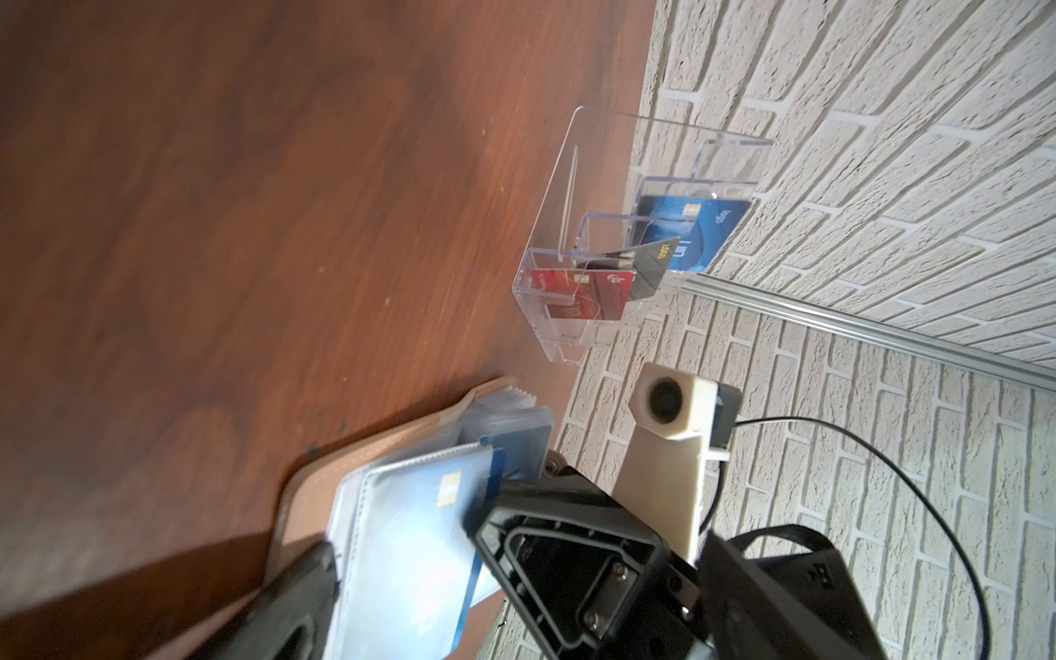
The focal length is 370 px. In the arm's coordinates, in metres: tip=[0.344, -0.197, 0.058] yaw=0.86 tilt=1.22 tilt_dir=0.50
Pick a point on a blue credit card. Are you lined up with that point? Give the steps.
Blue credit card: at (716, 214)
Where the gripper would land if it went straight down: (375, 484)
Offset right in the image ~ 0.180 m
Offset up in the image ~ 0.005 m
Image right, in the arm's axes = (cos(yaw), sin(yaw)) = (cos(0.86), sin(0.86)) = (0.652, 0.758)
Image up, in the arm's axes = (-sin(yaw), cos(yaw)) = (-0.758, 0.652)
Move = offset right * image right + offset up * image up = 0.180 * (0.652, 0.758) + 0.005 * (-0.758, 0.652) = (0.114, 0.140) m
Target = tip + move = (0.344, -0.197) + (0.114, 0.140) = (0.458, -0.057) m
Distance to move = sqrt(0.114**2 + 0.140**2) = 0.181 m
Lined up (within 0.02 m)? 0.181 >= 0.02, so no
